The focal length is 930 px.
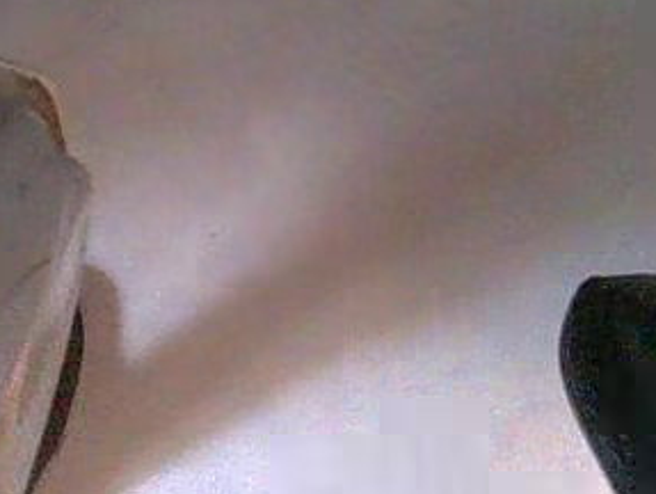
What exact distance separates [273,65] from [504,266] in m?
0.190

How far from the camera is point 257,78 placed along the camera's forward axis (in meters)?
0.553

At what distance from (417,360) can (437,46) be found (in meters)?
0.193

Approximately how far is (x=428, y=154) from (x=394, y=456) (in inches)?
7.40

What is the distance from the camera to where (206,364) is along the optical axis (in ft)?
1.836

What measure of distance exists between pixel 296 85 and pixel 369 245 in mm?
107

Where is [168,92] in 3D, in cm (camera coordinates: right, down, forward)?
(-9.5, -9.1, 54.2)

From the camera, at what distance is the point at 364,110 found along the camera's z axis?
0.569 meters

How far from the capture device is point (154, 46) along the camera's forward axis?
538 millimetres

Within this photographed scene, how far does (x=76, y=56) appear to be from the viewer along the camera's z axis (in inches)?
20.77

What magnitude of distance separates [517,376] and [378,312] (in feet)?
0.324

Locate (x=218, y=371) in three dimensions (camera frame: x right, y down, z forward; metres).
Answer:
(-0.067, 0.076, 0.561)

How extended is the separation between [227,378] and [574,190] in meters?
0.247

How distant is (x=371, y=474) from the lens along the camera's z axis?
586 mm

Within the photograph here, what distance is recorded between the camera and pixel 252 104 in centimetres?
55.4

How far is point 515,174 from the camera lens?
59.5cm

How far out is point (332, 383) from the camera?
578mm

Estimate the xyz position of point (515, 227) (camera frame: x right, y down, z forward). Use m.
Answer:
(0.114, -0.012, 0.597)
